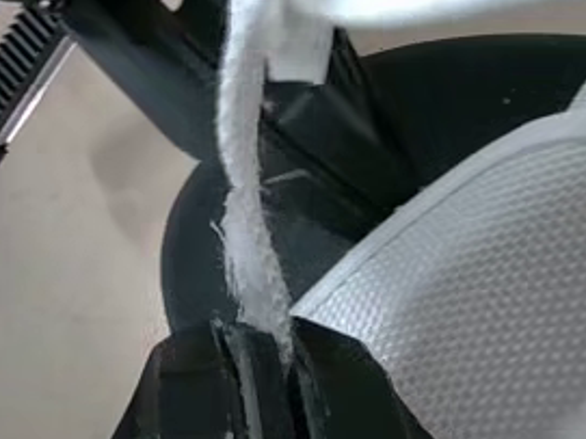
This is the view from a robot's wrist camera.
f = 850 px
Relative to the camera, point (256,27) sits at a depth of 84 mm.
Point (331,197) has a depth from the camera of 143 mm.
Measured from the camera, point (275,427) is 68 mm away.
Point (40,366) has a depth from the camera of 195 mm.
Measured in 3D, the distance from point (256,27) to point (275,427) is 39 mm.
